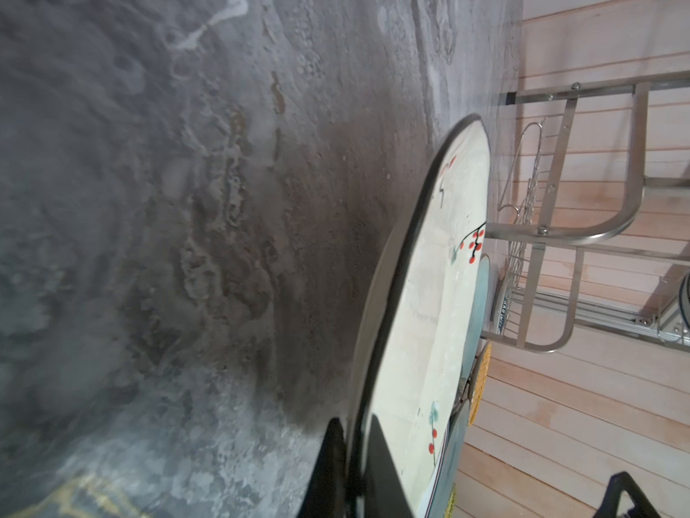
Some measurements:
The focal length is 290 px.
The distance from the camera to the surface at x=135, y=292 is 77 mm.
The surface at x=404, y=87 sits 172 mm from the camera.
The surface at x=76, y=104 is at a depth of 63 mm.
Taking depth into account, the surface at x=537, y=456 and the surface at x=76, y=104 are 952 mm apart.
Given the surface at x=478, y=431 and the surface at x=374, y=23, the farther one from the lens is the surface at x=478, y=431.
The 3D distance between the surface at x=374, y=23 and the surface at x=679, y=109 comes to 573 mm.
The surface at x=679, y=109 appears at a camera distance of 421 mm.
